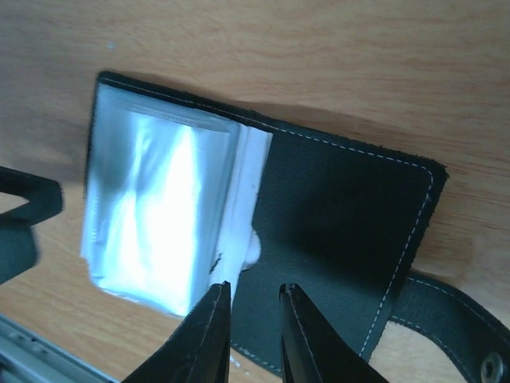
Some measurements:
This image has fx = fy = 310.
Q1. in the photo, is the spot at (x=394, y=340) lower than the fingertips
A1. Yes.

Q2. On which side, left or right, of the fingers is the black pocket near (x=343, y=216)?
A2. Looks like right.

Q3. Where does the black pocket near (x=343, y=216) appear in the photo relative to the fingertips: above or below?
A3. The black pocket near (x=343, y=216) appears above the fingertips in the photo.

